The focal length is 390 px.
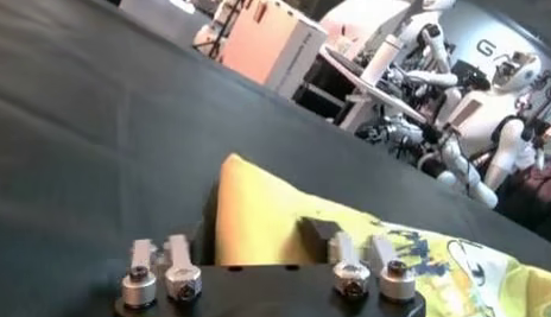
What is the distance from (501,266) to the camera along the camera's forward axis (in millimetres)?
310

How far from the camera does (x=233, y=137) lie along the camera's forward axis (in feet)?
1.24

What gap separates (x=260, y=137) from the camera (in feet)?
1.38

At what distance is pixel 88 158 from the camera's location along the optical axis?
228 mm

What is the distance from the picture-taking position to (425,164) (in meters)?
2.27

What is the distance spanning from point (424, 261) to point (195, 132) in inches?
8.02

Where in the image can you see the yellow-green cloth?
(264, 226)

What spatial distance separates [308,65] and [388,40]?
1.265 feet

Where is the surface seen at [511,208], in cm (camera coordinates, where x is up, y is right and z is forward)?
(-36.1, 172.6, 304.5)

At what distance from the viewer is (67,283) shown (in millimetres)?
158

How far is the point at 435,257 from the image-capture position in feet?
0.87

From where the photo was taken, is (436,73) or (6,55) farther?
(436,73)

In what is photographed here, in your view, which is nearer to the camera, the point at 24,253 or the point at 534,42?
the point at 24,253

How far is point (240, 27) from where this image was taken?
1.68m

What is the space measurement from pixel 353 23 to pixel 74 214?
8.812ft

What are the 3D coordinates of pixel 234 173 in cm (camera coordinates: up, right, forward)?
(-1.0, -2.9, 26.7)

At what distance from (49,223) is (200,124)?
19.8cm

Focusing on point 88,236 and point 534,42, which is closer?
point 88,236
